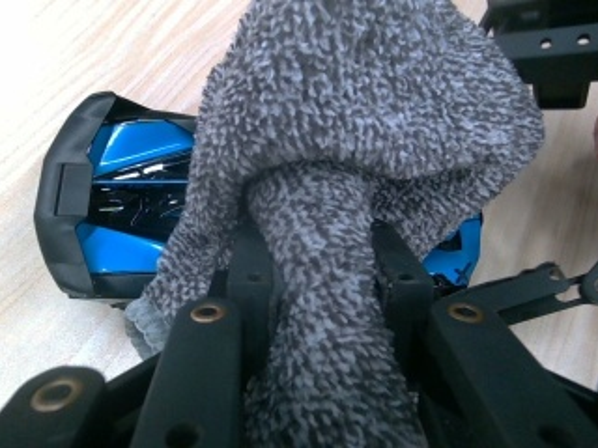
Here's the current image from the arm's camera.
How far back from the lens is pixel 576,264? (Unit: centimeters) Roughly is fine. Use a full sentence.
Pixel 576,264 sits 18 cm from the camera.
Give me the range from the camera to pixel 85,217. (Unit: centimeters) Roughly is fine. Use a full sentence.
From where the picture was taken, pixel 85,217 is about 11 cm away.
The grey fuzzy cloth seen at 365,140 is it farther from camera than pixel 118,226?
No
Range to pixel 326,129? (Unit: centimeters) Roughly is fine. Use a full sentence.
Seen from the camera, pixel 326,129 lies at a depth of 8 cm.
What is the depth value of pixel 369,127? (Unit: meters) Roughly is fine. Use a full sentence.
Pixel 369,127 is at a depth of 0.08 m.
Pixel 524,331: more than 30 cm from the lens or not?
No
